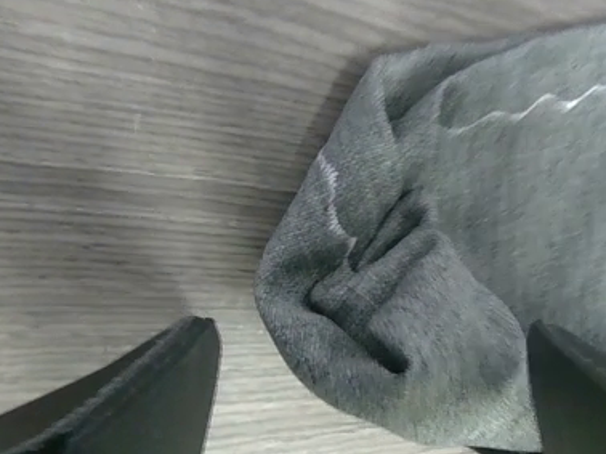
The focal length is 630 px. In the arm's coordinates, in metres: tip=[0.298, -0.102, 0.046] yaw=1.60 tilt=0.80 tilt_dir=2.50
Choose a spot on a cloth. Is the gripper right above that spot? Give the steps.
Cloth: at (557, 178)
Going straight down, the gripper lands at: (363, 330)
Error right in the picture ≈ 0.092 m
Error up in the picture ≈ 0.026 m
Picture right, in the arm's axes = (cos(yaw), sin(yaw)) = (cos(1.60), sin(1.60)) = (-0.029, 1.000)
Picture up, in the arm's axes = (-sin(yaw), cos(yaw)) = (-1.000, -0.029)
Move = error right × picture right + error up × picture up = 0.092 × (-0.029, 1.000) + 0.026 × (-1.000, -0.029) = (-0.029, 0.091) m
Target = tip + move = (0.298, -0.102) + (-0.029, 0.091) = (0.269, -0.011) m
Length of the move = √((-0.029)² + 0.091²) = 0.096 m
Lined up (within 0.02 m)? 0.096 ≥ 0.02, so no
